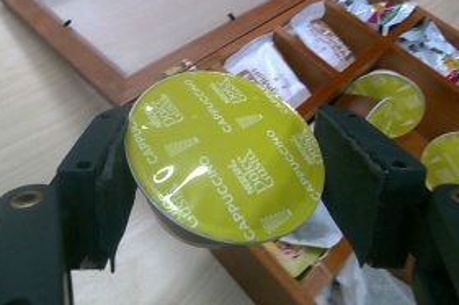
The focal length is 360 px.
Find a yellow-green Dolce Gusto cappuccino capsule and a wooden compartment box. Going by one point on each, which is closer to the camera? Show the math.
Yellow-green Dolce Gusto cappuccino capsule: at (222, 154), depth ≈ 9.0 cm
Wooden compartment box: at (123, 53), depth ≈ 28.6 cm
Compare the depths: 9.0 < 28.6
Closer: yellow-green Dolce Gusto cappuccino capsule
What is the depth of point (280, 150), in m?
0.092
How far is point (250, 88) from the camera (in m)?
0.109
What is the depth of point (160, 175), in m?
0.086
